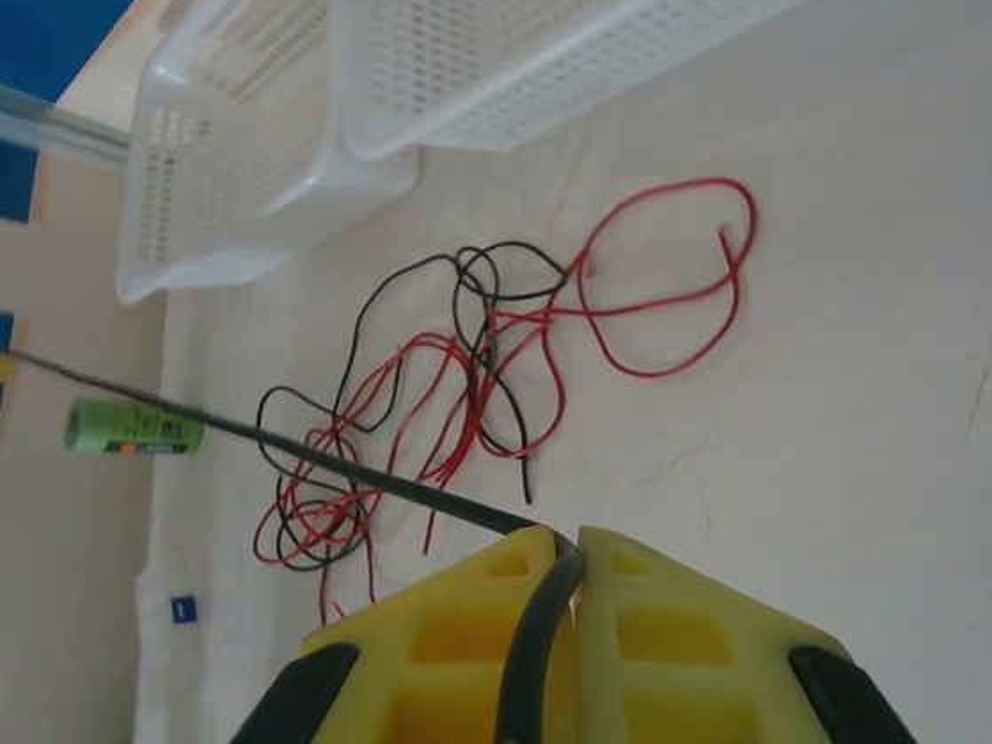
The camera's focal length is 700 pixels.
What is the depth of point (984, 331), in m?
0.283
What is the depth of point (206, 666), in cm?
61.9
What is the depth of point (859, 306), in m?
0.317
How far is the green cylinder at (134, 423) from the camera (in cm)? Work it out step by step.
Physical size ≈ 4.5 cm
Endpoints: (133, 452), (135, 404)
Apparent size = sqrt((135 - 133)^2 + (452 - 404)^2) = 48 px
Distance = focal length * physical size / apparent size = 700 * 4.5 / 48 = 65.6 cm
